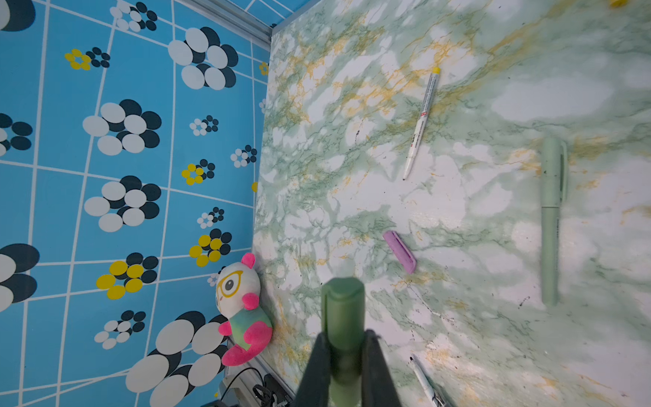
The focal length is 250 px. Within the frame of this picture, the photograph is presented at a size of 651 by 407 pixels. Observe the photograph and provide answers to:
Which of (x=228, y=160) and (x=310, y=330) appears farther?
(x=228, y=160)

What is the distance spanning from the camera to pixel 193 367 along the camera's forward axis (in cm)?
65.3

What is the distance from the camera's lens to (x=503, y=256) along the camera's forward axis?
0.23 meters

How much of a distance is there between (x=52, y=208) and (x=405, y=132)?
60.9 cm

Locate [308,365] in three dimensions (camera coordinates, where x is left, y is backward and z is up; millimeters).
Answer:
(5, -74, -45)

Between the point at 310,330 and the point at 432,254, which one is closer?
the point at 432,254

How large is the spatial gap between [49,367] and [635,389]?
81.1 cm

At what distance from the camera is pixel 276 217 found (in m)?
0.55

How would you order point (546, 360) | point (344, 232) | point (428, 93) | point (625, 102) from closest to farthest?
point (625, 102) → point (546, 360) → point (428, 93) → point (344, 232)

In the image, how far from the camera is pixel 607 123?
7.21 inches

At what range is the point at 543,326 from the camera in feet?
0.68

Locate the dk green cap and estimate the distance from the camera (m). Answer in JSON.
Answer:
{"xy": [343, 314], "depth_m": 0.081}

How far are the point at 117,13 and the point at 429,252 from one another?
67.9cm

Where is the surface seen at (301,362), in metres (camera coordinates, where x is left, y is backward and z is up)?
(0.042, -0.462, -0.275)

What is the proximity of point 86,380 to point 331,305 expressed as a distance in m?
0.71

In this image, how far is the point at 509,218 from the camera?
0.23 metres

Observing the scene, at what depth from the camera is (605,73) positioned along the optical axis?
0.607ft

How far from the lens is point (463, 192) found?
0.26m
